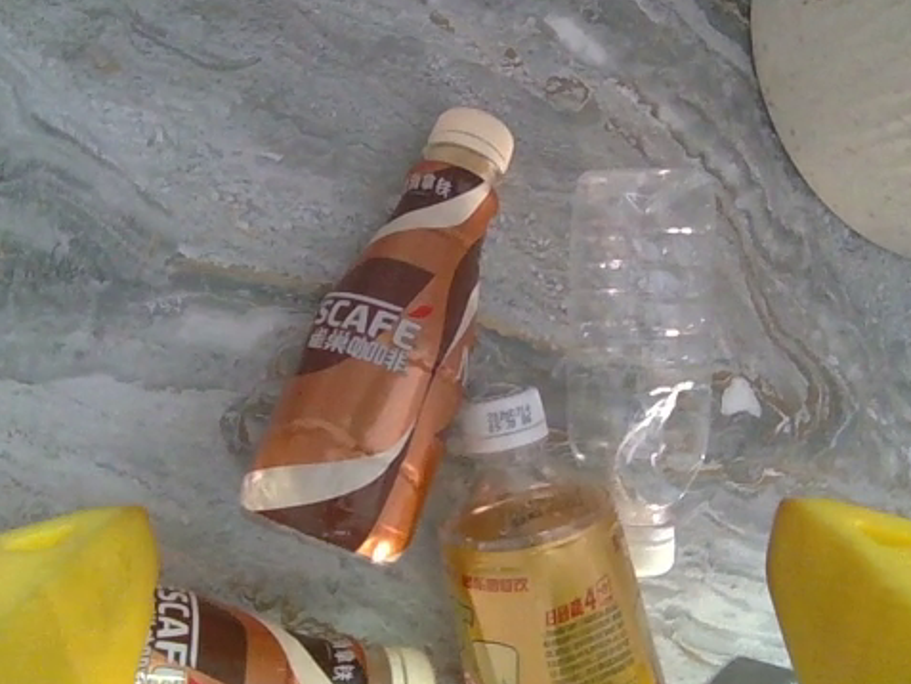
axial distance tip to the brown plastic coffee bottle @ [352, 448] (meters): 0.11
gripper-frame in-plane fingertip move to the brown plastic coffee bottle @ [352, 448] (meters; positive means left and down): [0.03, 0.08]
